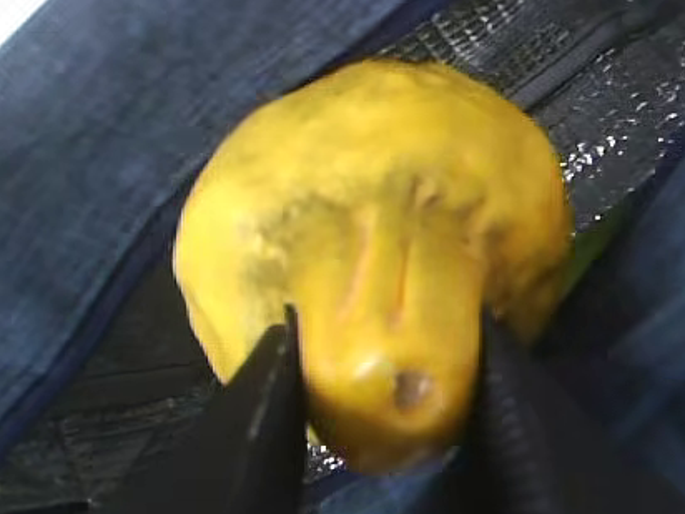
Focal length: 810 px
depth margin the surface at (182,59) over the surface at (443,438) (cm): 6.0
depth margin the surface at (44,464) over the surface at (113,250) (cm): 5.5
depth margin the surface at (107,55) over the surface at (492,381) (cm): 6.5
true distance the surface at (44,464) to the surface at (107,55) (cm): 12.6
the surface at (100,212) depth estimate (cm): 17.7
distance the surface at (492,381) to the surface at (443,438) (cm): 1.1
